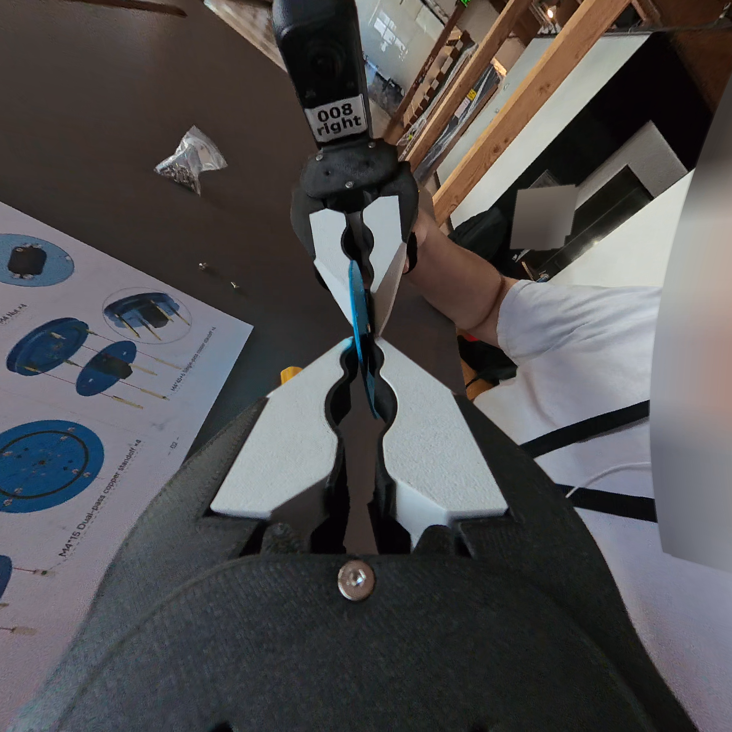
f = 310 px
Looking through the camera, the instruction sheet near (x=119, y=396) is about 16.1 cm away.
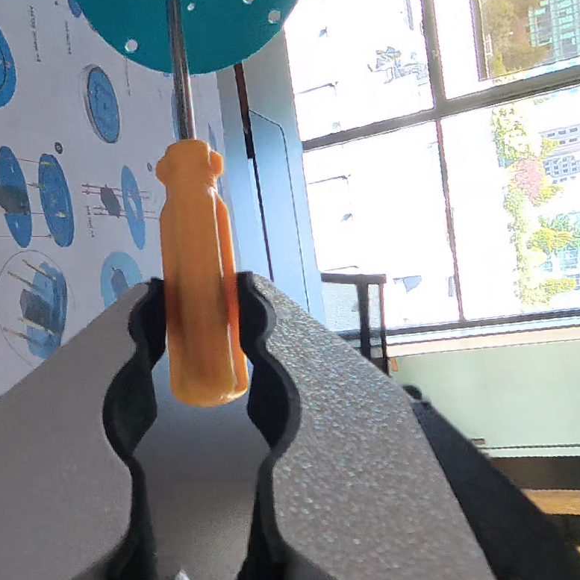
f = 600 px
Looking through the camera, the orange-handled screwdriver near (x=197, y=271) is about 13.9 cm away.
